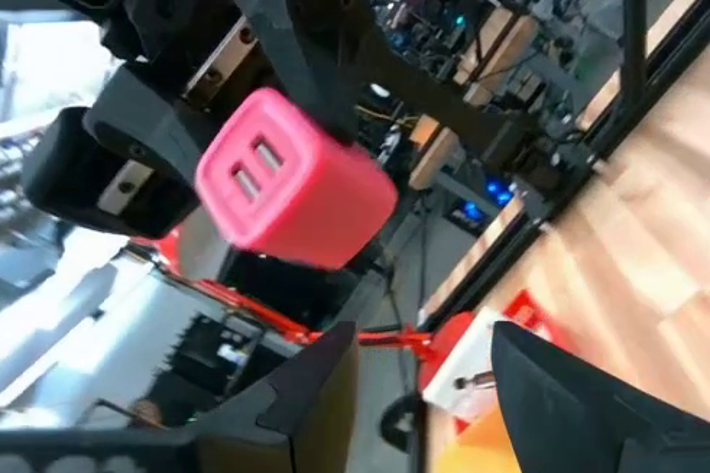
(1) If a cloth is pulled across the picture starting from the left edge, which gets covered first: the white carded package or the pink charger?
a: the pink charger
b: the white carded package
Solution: a
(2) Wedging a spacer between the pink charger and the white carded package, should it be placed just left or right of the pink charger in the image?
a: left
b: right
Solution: b
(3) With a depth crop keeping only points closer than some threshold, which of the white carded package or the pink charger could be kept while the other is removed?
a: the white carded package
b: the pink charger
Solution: b
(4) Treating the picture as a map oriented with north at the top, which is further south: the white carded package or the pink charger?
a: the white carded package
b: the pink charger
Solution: a
